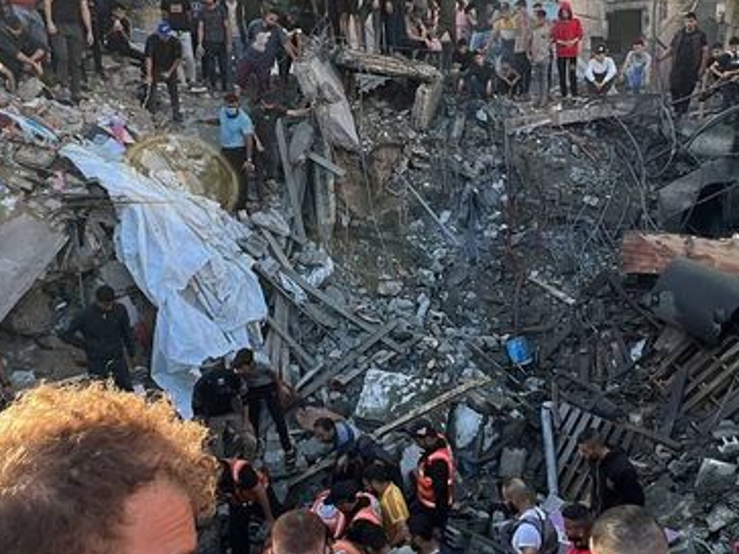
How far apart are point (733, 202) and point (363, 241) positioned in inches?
213

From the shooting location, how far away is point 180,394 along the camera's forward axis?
8512 mm

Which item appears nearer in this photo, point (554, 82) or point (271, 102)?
point (271, 102)

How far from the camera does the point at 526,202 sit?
12.1 m

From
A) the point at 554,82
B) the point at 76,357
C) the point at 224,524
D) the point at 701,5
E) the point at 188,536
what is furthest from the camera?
the point at 701,5

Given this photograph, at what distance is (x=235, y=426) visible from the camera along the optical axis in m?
7.96

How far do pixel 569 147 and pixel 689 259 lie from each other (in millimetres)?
3748

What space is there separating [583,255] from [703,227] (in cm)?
183

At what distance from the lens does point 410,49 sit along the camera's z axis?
14165 millimetres

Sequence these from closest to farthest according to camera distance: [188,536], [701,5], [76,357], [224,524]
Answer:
[188,536]
[224,524]
[76,357]
[701,5]

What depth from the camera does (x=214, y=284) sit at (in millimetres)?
9027

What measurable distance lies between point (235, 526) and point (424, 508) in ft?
5.74

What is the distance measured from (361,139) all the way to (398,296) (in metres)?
2.72

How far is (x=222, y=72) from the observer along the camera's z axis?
12.1 m

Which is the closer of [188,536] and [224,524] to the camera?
[188,536]

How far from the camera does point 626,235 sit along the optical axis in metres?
10.7

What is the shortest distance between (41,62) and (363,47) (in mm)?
5395

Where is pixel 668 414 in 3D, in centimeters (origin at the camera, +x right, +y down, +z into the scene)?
(358, 164, 897)

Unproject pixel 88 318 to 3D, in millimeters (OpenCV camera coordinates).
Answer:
(-2748, 405, 7851)

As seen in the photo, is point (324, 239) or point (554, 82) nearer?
point (324, 239)

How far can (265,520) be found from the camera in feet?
22.3

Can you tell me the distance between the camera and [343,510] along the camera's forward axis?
572 cm

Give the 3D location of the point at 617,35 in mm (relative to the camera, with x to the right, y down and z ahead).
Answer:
(6915, -6695, 20713)
